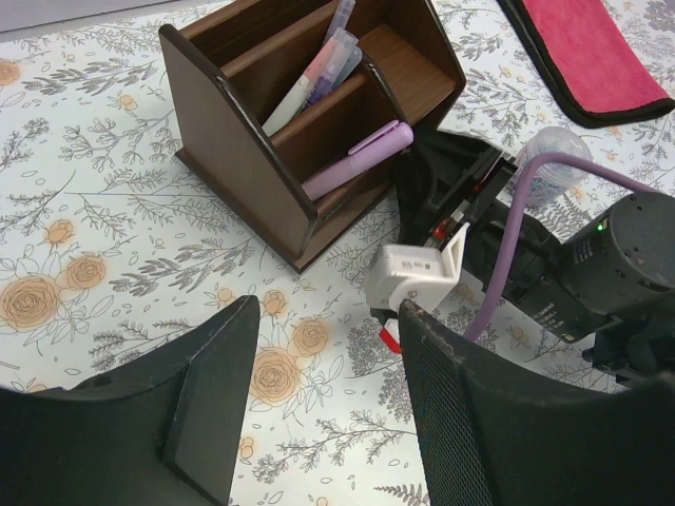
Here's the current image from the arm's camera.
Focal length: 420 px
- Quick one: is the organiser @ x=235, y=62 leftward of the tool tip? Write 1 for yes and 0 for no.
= 1
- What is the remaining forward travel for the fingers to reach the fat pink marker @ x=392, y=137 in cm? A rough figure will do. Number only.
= 16
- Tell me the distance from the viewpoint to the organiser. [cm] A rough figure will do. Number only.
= 24
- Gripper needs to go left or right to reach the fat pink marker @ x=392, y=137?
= right
